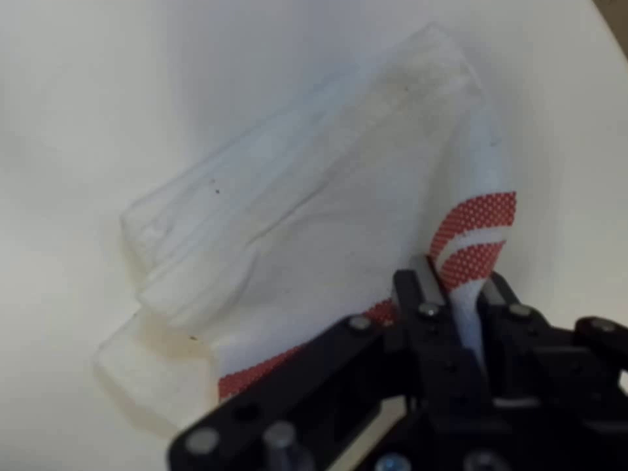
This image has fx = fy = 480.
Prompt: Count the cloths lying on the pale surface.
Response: One cloth.

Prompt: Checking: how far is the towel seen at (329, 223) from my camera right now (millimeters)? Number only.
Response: 181

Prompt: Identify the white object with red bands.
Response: It is a cloth, probably a kitchen towel.

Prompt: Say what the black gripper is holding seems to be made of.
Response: It seems to be made of fabric.

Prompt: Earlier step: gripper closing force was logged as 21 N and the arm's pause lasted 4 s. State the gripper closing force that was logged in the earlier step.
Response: The logged gripper closing force was 21 N.

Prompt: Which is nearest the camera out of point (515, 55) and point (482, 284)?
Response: point (482, 284)

